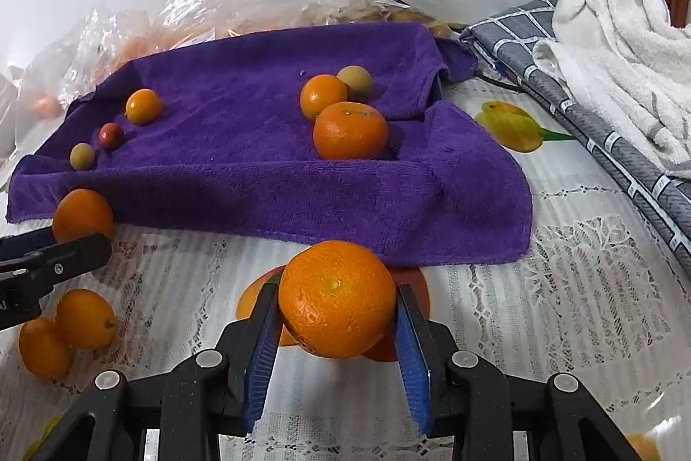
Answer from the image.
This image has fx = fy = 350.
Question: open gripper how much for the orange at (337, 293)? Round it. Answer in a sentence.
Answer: I'd estimate 4 cm.

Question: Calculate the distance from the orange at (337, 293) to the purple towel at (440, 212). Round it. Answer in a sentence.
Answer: I get 7 cm.

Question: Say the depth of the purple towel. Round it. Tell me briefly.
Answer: Estimated at 14 cm.

